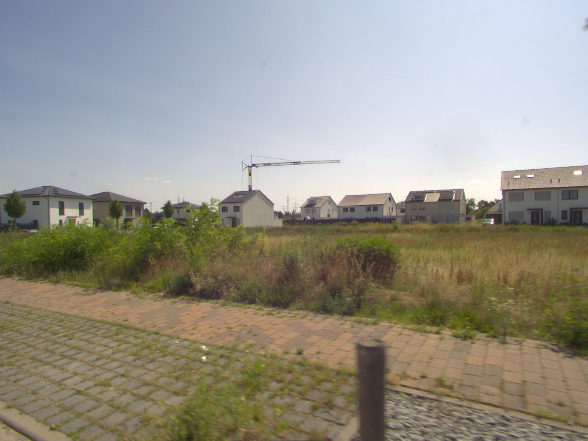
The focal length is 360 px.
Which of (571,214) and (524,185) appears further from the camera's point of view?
(524,185)

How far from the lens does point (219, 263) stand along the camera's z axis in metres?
7.57

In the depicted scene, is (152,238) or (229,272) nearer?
(229,272)

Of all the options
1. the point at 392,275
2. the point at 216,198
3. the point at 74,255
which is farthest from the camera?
the point at 74,255

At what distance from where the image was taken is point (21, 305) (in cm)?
666

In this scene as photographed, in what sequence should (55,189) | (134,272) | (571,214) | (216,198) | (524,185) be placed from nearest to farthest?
(134,272) → (216,198) → (571,214) → (524,185) → (55,189)

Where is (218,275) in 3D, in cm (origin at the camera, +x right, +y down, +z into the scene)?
(-151, 106, 719)

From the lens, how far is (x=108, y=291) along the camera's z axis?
301 inches

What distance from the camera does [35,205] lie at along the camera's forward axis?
60.3 meters

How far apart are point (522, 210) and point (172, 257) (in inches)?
2408

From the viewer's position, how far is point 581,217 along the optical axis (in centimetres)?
5244

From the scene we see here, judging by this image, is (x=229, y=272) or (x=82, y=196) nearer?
(x=229, y=272)

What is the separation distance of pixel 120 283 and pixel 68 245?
3.80m

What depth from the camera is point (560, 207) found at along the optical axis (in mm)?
53653

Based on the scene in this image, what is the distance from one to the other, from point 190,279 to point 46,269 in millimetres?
6107

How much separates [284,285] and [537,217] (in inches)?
2426

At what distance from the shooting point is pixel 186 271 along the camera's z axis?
7.64 metres

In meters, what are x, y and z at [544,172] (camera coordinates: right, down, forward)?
(40.66, -7.44, 58.66)

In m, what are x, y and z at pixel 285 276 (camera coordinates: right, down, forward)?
(-0.16, 1.00, 6.59)

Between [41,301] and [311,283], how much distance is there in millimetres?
5145

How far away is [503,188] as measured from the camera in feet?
187

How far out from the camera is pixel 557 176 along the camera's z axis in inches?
2228

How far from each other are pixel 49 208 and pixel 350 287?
6756 cm
